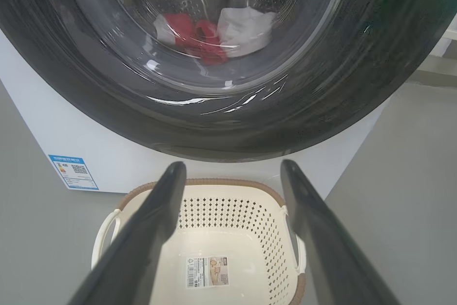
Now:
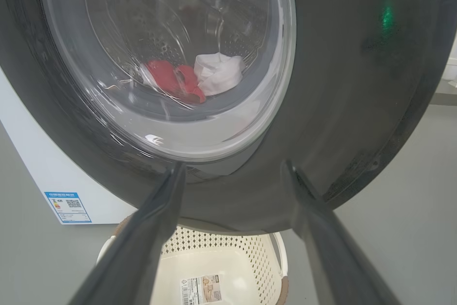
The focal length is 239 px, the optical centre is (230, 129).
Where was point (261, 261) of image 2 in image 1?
[275, 250]
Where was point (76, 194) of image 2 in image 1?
[81, 160]
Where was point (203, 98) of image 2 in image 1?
[226, 60]
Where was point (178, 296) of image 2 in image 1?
[183, 276]
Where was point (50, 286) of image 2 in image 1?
[54, 252]
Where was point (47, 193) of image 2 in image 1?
[51, 157]
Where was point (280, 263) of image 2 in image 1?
[297, 256]
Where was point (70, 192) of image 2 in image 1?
[76, 157]
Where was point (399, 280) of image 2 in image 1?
[422, 283]
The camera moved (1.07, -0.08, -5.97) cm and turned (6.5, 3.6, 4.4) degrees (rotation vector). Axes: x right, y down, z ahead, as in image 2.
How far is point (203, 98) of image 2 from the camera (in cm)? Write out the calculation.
Same point in image 1: (226, 60)
Lens distortion: small
Corrected for the turn = (226, 60) rotated by (-6.5, -3.6, -4.4) degrees = (207, 89)
Parallax in y = 89 − 98 = -9 px, too small to triangulate
Depth ≈ 44.1 cm
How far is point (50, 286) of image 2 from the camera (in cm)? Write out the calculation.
Same point in image 1: (54, 252)
Lens distortion: too large to triangulate
Depth ≈ 45.2 cm
